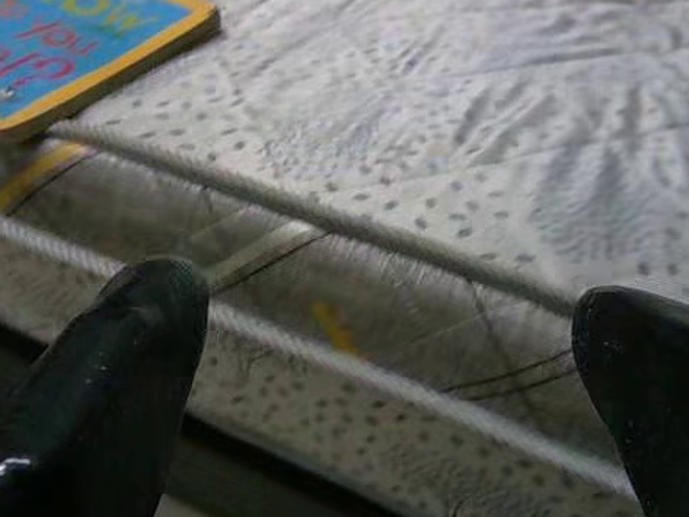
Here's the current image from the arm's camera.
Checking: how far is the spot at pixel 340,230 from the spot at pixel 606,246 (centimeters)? 13.1
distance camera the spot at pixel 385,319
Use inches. 11.2
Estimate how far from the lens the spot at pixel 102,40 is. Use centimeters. 38.3
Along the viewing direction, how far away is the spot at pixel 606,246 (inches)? 11.2
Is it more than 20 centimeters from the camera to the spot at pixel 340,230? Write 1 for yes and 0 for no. 1
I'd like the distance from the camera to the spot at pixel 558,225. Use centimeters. 29.5
